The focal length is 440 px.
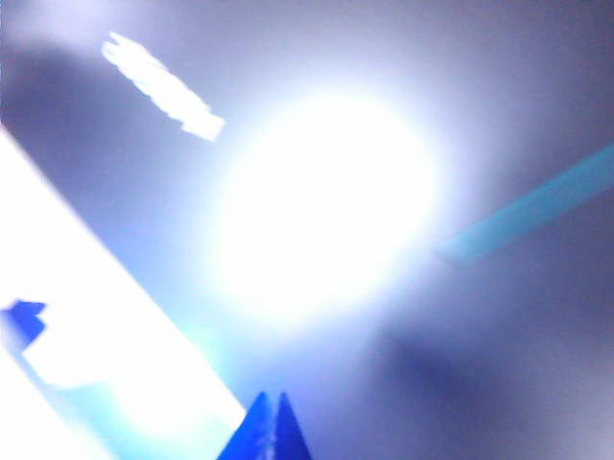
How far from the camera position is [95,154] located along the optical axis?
0.179 metres

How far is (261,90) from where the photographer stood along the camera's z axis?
144mm

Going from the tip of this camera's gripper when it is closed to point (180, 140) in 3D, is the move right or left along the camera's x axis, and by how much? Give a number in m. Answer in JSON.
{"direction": "left", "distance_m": 0.039}

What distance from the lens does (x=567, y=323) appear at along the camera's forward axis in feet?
0.375

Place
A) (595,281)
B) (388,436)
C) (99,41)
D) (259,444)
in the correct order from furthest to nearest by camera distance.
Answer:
(99,41)
(388,436)
(595,281)
(259,444)

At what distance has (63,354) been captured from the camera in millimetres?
199

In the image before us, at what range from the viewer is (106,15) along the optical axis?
168 millimetres

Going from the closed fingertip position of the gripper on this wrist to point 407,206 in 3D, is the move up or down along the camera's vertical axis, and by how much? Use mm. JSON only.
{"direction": "up", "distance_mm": 44}

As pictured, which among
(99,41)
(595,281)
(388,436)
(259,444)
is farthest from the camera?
(99,41)

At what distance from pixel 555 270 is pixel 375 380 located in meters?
0.062

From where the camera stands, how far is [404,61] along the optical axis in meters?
0.124

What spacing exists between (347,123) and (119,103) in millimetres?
95

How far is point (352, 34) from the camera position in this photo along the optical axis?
0.129 meters

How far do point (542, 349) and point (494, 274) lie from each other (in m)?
0.023

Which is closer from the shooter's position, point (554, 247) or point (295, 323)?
point (554, 247)

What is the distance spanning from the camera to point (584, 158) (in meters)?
0.109

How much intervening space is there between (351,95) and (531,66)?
0.158 feet

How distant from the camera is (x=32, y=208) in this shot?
0.656ft

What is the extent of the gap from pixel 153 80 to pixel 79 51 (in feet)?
0.137

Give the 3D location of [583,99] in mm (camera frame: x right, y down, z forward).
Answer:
(67, -32, 108)

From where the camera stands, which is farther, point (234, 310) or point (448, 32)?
point (234, 310)

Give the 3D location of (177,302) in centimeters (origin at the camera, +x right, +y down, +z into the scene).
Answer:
(-5.2, 2.8, 16.8)

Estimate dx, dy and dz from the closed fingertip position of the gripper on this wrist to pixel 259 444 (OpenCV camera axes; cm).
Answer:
(0.0, 0.1, -1.9)

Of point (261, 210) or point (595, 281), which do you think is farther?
point (261, 210)

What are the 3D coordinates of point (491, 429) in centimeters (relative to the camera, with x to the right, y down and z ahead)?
(5.1, 5.7, 12.5)

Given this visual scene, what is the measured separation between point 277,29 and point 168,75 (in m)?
0.046

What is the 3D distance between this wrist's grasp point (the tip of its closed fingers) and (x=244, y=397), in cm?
7.0
